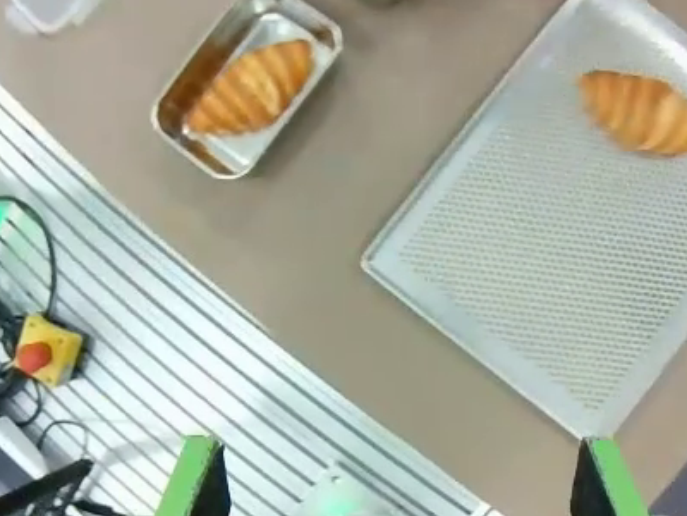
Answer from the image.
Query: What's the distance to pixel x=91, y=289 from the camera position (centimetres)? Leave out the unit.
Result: 81
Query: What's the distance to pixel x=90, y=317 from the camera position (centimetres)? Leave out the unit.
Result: 81
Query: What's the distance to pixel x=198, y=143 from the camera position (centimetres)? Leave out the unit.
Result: 63
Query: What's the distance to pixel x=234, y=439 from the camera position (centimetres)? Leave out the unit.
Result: 78
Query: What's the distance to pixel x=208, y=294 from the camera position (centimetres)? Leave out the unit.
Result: 79
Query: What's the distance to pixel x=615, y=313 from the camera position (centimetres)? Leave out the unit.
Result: 58
